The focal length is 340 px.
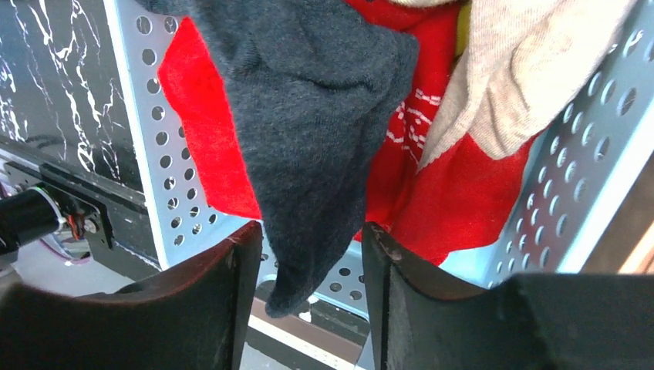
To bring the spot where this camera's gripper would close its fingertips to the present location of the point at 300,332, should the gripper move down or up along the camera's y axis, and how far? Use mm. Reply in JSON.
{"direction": "down", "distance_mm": 72}

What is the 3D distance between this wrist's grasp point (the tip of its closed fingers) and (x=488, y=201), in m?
0.090

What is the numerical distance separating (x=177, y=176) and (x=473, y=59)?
0.583ft

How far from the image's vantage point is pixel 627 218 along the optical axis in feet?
0.490

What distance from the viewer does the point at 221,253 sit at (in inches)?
3.92

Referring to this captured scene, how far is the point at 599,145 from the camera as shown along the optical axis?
0.343ft

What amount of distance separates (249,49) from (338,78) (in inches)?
1.11

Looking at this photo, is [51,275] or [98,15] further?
[51,275]

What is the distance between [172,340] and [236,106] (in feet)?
0.219

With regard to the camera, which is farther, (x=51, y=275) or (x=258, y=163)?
(x=51, y=275)

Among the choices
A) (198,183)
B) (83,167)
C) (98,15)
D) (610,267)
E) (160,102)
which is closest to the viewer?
(610,267)

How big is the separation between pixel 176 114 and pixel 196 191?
0.185 ft

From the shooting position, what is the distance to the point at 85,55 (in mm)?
298

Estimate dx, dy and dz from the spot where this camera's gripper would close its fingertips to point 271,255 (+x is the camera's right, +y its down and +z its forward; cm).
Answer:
(-3.3, 3.2, 9.8)

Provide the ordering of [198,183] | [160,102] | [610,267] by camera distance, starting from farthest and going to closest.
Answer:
1. [198,183]
2. [160,102]
3. [610,267]

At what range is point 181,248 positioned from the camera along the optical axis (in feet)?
0.757

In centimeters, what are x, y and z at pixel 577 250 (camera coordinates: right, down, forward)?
(8.0, 2.0, 10.6)

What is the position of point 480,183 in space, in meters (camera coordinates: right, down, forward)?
(0.069, -0.002, 0.151)

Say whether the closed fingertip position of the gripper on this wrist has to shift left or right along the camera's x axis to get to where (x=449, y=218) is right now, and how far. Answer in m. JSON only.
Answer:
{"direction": "right", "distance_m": 0.067}

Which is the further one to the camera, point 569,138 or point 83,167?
point 83,167

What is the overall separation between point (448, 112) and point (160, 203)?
0.173 m

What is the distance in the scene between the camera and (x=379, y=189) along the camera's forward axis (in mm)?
174

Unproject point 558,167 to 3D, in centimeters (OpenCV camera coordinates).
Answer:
(9.3, -0.8, 13.3)

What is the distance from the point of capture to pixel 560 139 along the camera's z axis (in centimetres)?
13.8

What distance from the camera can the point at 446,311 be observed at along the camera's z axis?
46 mm

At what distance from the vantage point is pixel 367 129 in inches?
4.96

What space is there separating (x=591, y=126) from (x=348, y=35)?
0.293 feet
